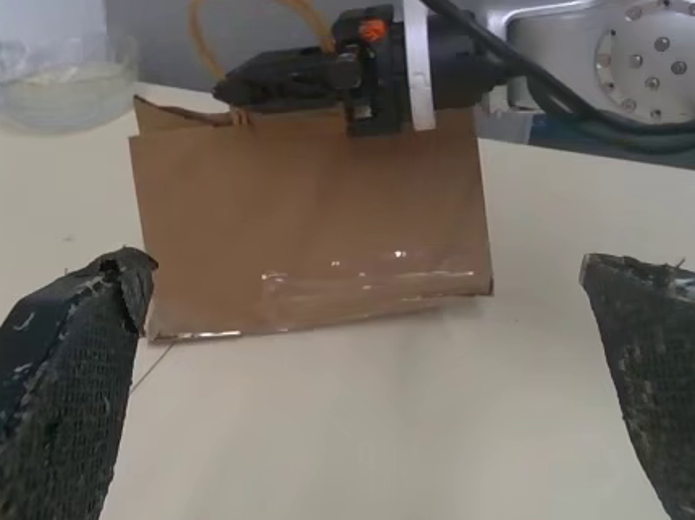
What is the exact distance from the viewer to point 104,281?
0.087 m

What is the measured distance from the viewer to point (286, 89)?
0.286m

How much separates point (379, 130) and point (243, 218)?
0.095 meters

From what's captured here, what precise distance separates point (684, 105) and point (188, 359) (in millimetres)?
284

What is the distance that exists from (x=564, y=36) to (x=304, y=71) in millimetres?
110

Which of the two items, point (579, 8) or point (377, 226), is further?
point (377, 226)

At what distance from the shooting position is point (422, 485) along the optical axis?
0.308 meters

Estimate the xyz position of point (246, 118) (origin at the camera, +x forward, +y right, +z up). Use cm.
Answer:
(33.1, -5.3, 7.5)

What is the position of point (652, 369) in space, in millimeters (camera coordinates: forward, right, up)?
(86, 40, -14)

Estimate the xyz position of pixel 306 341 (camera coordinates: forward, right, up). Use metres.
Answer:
(0.386, -0.025, -0.049)

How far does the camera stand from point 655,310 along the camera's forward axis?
8.5cm

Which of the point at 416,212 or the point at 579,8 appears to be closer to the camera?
the point at 579,8

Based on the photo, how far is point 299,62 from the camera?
0.279 metres

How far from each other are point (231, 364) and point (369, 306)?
0.284 feet

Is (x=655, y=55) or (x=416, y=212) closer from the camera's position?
(x=655, y=55)

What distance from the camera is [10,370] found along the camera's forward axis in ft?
0.215

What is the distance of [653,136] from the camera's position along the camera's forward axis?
0.816 ft

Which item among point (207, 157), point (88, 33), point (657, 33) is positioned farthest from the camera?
point (88, 33)

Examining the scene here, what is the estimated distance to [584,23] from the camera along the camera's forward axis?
10.08 inches

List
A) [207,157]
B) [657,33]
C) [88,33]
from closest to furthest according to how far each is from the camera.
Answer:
[657,33] → [207,157] → [88,33]

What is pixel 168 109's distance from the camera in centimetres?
34.5

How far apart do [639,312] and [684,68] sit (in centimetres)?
19.6

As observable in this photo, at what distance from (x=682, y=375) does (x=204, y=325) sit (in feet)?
1.067
